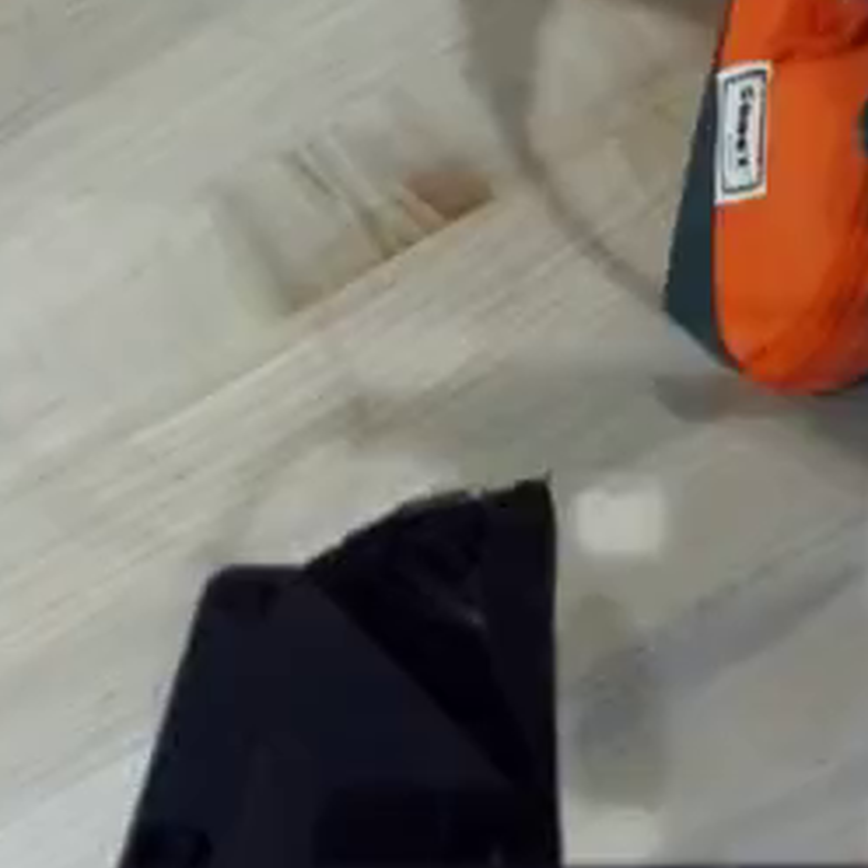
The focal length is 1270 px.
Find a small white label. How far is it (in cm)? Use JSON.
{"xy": [747, 82], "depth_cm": 34.7}
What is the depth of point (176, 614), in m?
0.383
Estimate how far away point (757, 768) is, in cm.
37.9
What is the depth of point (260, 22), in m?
0.393
